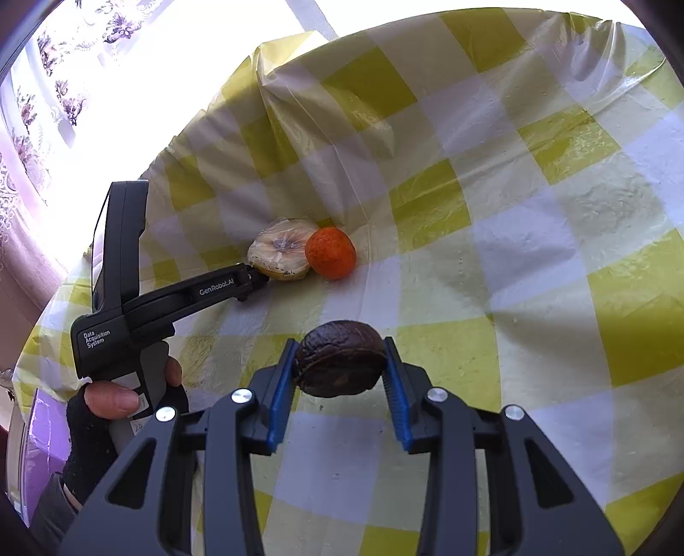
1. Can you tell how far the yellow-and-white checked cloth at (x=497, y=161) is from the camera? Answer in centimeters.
About 13.7 cm from the camera.
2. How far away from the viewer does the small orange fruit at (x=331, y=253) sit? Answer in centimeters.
Its depth is about 19.1 cm.
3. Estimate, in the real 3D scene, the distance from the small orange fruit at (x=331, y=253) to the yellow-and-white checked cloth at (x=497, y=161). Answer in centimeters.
The distance is about 13.5 cm.
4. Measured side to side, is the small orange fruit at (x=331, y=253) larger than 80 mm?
No.
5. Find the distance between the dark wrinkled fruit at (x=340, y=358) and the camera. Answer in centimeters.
That's 9.1 cm.
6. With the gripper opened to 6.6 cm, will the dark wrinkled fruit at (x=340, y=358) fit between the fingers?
Yes.
